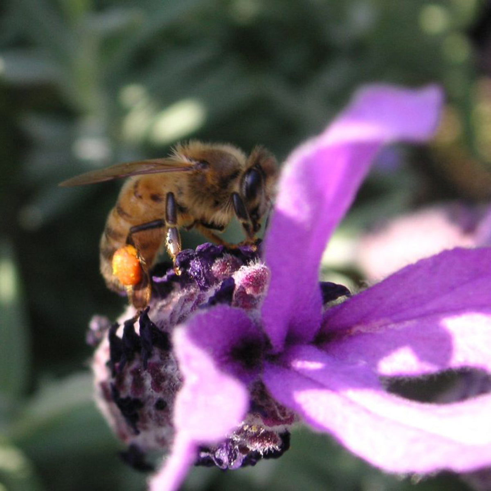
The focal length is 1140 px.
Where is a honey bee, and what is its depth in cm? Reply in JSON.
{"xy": [179, 206], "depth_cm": 7.1}
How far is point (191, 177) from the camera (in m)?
0.07
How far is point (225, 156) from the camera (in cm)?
7.1
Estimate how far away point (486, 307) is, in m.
0.06
